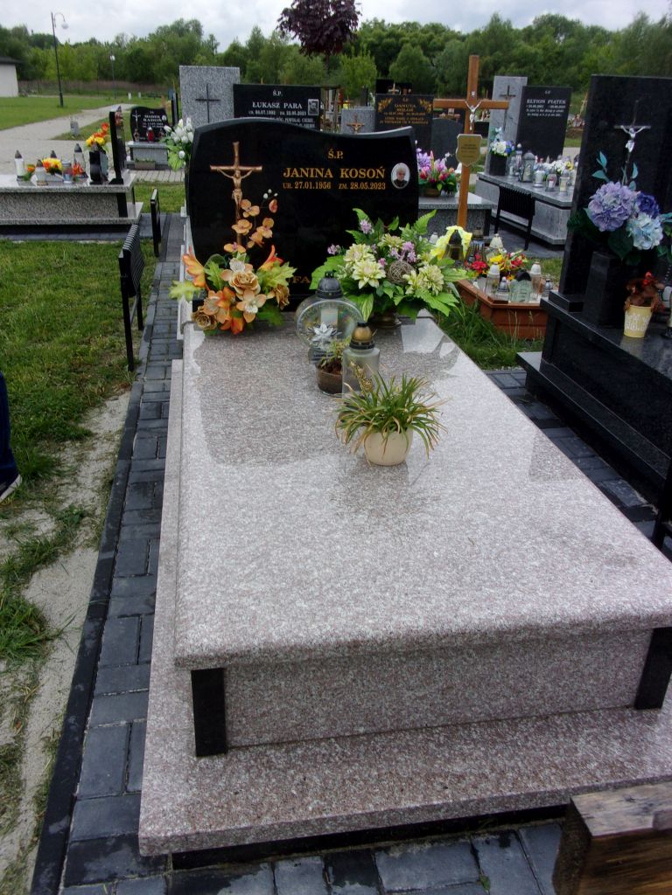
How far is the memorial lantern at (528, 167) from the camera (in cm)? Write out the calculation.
Opposite edges: (530, 152), (525, 182)
Real span ≈ 36.2 cm
Span in the image = √((530 - 525)² + (182 - 152)²) = 30 px
Focal length ≈ 720 px
Depth = focal length × real span / span in the image = 720 × 36.2 / 30 = 868.8 cm
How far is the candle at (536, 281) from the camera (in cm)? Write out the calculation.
Opposite edges: (535, 263), (540, 295)
Real span ≈ 21.5 cm
Span in the image = √((540 - 535)² + (295 - 263)²) = 32 px
Depth = focal length × real span / span in the image = 720 × 21.5 / 32 = 483.8 cm
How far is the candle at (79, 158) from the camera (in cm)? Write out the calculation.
Opposite edges: (77, 142), (84, 174)
Real span ≈ 34.1 cm
Span in the image = √((84 - 77)² + (174 - 142)²) = 33 px
Depth = focal length × real span / span in the image = 720 × 34.1 / 33 = 744.0 cm
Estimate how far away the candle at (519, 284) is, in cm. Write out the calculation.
Opposite edges: (523, 269), (520, 303)
Real span ≈ 21.3 cm
Span in the image = √((523 - 520)² + (303 - 269)²) = 34 px
Depth = focal length × real span / span in the image = 720 × 21.3 / 34 = 451.1 cm
